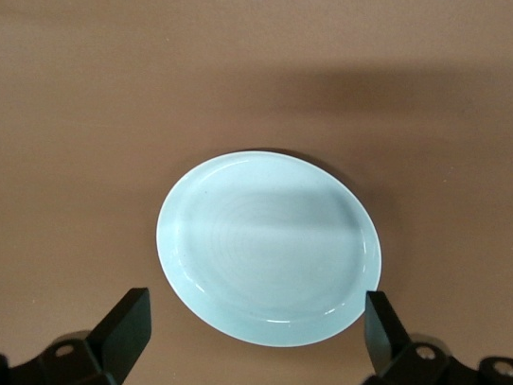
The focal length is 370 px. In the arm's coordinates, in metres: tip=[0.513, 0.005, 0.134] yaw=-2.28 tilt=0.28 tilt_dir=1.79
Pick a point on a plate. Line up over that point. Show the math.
Plate: at (269, 245)
Spot straight below the gripper: (298, 188)
Error right in the image ≈ -0.025 m
Error up in the image ≈ -0.055 m
Image right, in the arm's axes = (cos(yaw), sin(yaw)) = (cos(-2.28), sin(-2.28)) = (-0.651, -0.759)
Image up, in the arm's axes = (-sin(yaw), cos(yaw)) = (0.759, -0.651)
Move = error right × image right + error up × image up = -0.025 × (-0.651, -0.759) + (-0.055) × (0.759, -0.651) = (-0.025, 0.055) m
New position = tip + move = (0.513, 0.005) + (-0.025, 0.055) = (0.488, 0.060) m
Distance to move = √((-0.025)² + 0.055²) = 0.060 m
Already lined up (within 0.02 m)? 0.060 ≥ 0.02, so no
